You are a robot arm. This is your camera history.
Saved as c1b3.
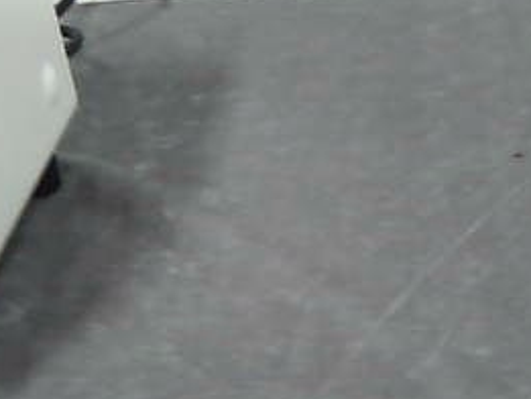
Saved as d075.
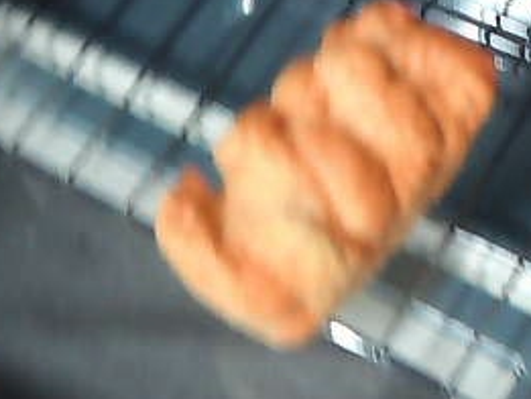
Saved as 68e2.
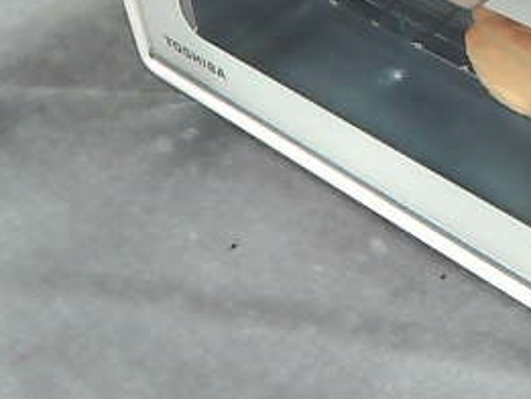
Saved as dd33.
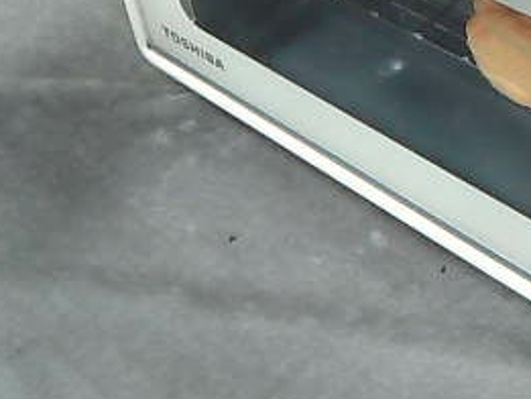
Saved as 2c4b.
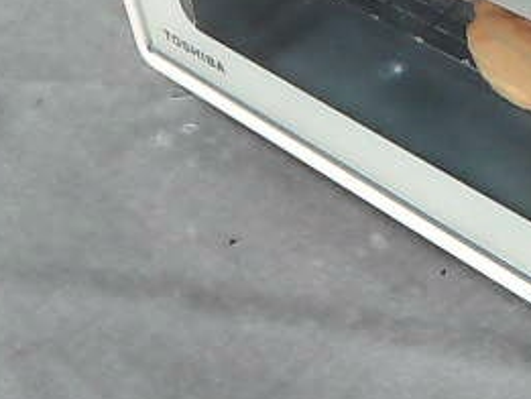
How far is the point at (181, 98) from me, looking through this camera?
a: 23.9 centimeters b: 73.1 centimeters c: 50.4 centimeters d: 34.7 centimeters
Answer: c
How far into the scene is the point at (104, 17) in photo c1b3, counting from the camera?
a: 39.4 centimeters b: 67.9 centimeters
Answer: b
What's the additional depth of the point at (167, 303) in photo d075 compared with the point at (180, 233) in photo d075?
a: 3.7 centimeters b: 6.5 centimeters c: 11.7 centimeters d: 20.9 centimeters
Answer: c
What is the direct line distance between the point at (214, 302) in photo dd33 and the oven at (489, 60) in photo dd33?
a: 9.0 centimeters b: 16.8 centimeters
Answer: b
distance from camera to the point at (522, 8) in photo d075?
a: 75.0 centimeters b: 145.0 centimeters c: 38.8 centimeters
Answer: c
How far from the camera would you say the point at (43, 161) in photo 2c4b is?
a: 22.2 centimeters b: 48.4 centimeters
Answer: b
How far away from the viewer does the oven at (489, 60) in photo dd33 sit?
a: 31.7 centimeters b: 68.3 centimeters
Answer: a
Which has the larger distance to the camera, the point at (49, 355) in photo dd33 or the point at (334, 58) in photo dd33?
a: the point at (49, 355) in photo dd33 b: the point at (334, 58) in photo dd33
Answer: b
